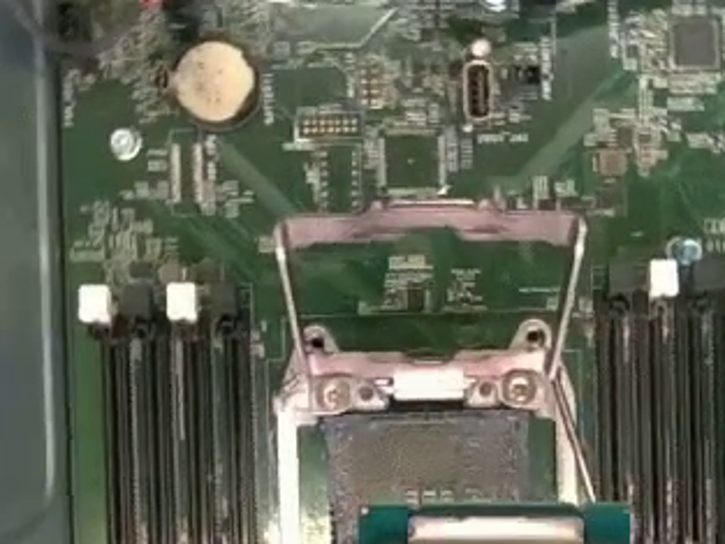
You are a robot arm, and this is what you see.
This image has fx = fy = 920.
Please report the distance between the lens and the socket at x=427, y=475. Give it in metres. 0.234 metres
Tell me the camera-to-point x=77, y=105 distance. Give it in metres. 0.238 metres
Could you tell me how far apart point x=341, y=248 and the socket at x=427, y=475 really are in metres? 0.062 metres
